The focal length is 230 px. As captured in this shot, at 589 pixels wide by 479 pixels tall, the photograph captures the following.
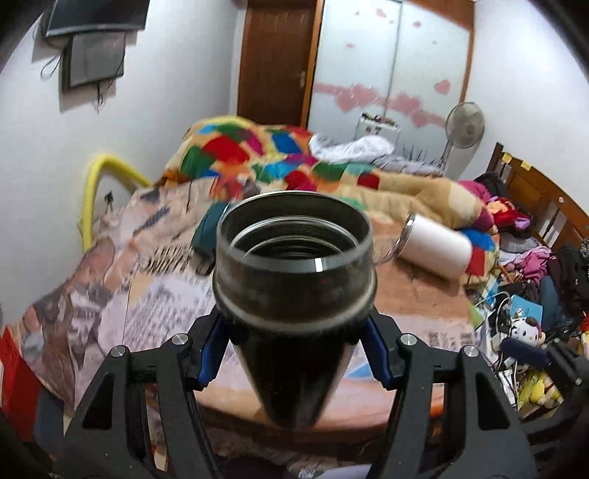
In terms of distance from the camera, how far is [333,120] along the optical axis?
1.942m

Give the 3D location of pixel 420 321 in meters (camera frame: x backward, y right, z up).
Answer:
(-0.294, 0.195, -0.129)

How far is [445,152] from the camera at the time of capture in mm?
1582

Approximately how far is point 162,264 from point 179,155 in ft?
1.900

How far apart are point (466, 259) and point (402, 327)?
17.3 cm

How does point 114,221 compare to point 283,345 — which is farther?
point 114,221

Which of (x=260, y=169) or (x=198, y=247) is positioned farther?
(x=260, y=169)

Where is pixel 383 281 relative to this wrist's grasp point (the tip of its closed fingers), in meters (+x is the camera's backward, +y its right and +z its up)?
(-0.221, 0.147, -0.038)

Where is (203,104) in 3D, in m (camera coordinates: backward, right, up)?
(-1.859, -0.915, 1.345)

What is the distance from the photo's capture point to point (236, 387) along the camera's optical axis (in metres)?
0.214

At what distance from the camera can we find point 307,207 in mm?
105

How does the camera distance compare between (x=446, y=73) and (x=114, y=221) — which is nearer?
(x=114, y=221)

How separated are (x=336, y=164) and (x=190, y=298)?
30.22 inches

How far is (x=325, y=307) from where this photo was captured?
0.071 metres

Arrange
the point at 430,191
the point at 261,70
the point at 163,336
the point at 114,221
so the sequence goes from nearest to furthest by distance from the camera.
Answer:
the point at 163,336 < the point at 114,221 < the point at 430,191 < the point at 261,70

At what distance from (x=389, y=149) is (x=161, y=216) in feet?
3.381

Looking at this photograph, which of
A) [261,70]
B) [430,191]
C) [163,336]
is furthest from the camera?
[261,70]

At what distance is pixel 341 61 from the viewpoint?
1571mm

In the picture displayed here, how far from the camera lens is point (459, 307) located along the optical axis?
0.312m

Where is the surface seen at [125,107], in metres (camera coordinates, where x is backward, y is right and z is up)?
(-0.909, -1.028, 0.788)

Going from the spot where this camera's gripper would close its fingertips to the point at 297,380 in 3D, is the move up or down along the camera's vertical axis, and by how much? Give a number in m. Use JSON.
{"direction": "down", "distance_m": 0.030}

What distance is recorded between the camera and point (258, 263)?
0.067 m

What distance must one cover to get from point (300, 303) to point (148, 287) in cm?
37.8

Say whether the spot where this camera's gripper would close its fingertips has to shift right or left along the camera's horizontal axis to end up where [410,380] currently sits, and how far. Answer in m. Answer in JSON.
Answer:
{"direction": "right", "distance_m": 0.035}

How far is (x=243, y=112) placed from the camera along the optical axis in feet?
8.288

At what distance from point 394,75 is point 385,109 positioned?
0.369 m

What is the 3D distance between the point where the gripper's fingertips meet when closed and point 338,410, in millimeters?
184
